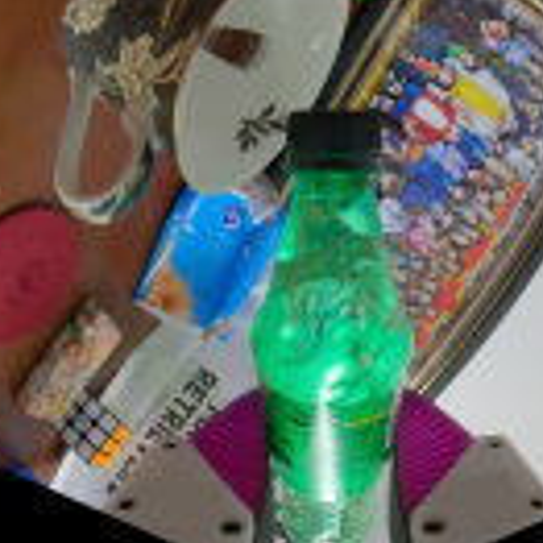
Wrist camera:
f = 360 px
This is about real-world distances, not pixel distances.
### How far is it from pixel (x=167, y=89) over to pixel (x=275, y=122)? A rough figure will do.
About 8 centimeters apart.

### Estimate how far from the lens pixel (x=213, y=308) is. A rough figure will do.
It's roughly 30 centimeters from the lens.

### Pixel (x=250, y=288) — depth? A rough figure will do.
Maybe 30 centimeters.

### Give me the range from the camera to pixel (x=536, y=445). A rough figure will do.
It's roughly 51 centimeters from the lens.

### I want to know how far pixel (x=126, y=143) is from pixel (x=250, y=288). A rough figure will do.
Best guess: 16 centimeters.

